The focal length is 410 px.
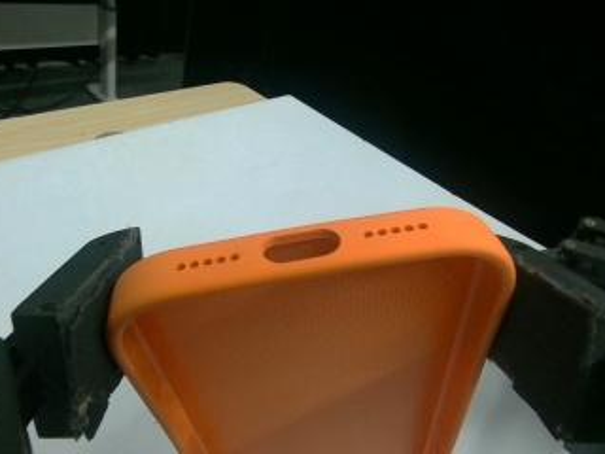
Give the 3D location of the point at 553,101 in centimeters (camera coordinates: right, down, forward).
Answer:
(38.1, -19.2, 66.0)

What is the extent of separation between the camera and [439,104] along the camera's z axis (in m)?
0.796

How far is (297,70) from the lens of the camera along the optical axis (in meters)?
1.177

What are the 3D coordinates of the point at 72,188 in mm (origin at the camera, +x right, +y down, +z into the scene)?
(-177, -30, 300)

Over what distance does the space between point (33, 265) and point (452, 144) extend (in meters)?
0.732

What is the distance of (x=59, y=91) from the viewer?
1665 millimetres

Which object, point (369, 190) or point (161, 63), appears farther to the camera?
point (161, 63)

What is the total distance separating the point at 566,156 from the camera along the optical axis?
0.667m

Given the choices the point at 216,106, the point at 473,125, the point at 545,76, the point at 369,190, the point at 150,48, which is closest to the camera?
the point at 369,190

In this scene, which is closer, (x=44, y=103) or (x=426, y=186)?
(x=426, y=186)

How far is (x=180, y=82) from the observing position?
2.089 metres

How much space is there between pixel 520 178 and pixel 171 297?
761mm

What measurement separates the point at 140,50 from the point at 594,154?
85.34 inches

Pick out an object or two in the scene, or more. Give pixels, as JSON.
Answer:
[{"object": "case", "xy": [311, 322]}]

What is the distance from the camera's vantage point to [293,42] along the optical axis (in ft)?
3.911

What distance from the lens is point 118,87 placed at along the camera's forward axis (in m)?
1.857

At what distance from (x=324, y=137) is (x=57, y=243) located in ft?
1.069

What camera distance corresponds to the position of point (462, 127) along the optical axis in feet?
2.530
